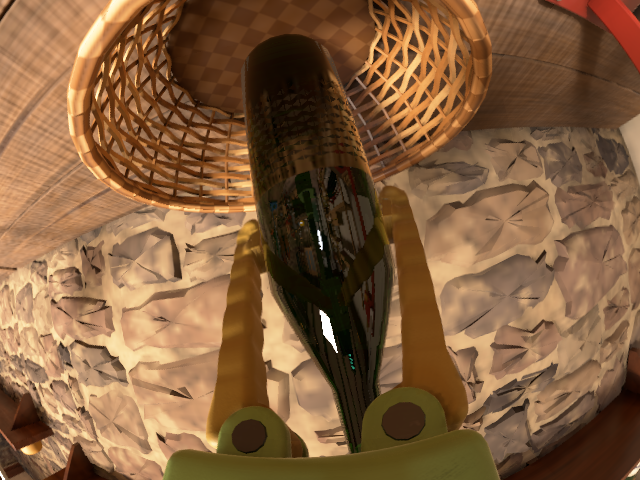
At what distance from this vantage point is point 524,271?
0.345m

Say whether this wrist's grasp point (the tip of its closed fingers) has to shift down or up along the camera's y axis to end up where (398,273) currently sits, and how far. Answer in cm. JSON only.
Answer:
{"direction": "down", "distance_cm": 2.8}

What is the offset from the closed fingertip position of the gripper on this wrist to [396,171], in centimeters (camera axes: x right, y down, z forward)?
(7.4, -5.4, 6.7)

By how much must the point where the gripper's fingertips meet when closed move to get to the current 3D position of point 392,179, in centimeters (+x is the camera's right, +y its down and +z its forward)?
(11.6, -8.4, 22.3)

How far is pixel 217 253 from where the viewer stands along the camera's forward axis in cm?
39.2

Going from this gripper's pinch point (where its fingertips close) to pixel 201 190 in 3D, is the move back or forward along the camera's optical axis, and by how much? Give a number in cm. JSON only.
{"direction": "forward", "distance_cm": 5.8}

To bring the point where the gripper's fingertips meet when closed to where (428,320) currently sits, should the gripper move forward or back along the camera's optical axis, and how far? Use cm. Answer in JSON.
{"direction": "back", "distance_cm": 10.6}

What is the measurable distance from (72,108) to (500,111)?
50.0cm

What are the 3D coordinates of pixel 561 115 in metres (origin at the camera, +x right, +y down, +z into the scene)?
(0.493, -0.254, 0.312)

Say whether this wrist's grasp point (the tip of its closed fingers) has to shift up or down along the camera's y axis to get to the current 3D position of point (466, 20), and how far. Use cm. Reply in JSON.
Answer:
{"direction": "up", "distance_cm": 7.5}

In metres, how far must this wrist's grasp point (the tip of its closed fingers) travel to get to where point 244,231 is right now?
0.053

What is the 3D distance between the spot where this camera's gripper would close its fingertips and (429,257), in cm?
25.7

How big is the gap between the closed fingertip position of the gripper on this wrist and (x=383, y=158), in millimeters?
117

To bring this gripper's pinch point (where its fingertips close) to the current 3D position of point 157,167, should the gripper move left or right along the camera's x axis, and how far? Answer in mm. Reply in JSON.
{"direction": "left", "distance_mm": 138}

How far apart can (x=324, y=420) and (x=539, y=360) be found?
41.6 cm

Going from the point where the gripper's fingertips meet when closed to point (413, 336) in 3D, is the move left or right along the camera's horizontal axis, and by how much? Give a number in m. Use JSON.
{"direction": "right", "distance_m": 0.024}

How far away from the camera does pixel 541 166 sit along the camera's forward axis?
0.365m

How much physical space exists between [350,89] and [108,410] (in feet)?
2.721

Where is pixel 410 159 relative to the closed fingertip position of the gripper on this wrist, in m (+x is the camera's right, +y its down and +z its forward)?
(0.083, -0.061, 0.049)

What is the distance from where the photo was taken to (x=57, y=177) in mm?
213
